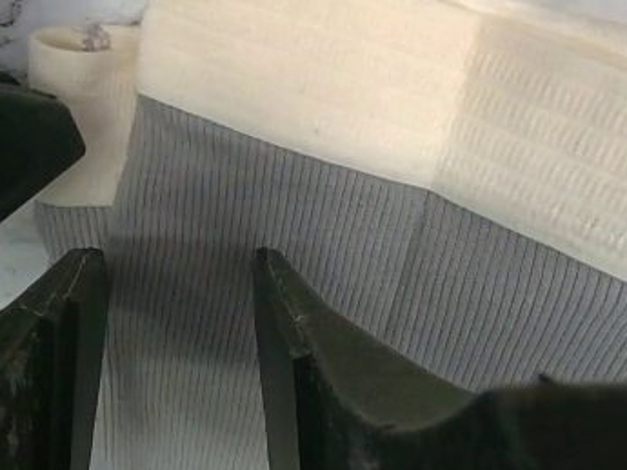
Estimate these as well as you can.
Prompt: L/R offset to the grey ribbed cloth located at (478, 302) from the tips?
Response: 6.0 centimeters to the right

